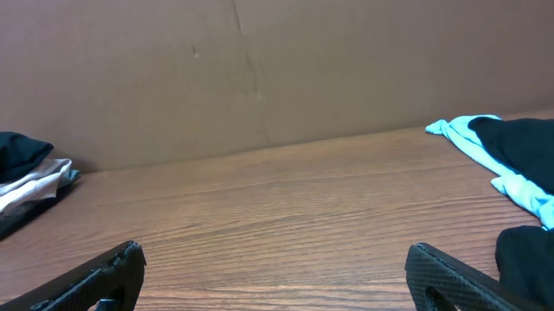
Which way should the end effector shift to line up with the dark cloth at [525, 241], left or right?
right
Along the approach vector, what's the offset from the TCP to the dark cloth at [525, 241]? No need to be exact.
about 14 centimetres
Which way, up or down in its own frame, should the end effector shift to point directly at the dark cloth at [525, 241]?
down
